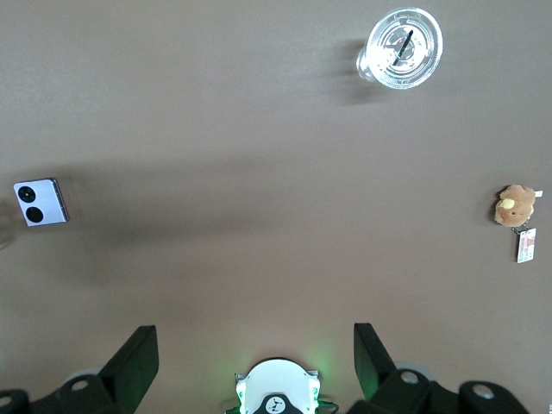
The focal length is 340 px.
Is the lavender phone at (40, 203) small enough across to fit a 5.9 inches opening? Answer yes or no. Yes.
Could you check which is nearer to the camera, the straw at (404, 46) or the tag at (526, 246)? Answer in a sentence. Between the straw at (404, 46) and the tag at (526, 246), the one that comes first in depth is the straw.
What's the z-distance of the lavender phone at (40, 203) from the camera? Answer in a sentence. In camera coordinates, the lavender phone at (40, 203) has a depth of 61.1 centimetres.
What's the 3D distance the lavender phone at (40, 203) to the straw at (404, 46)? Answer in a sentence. The vector from the lavender phone at (40, 203) to the straw at (404, 46) has a length of 65.9 centimetres.
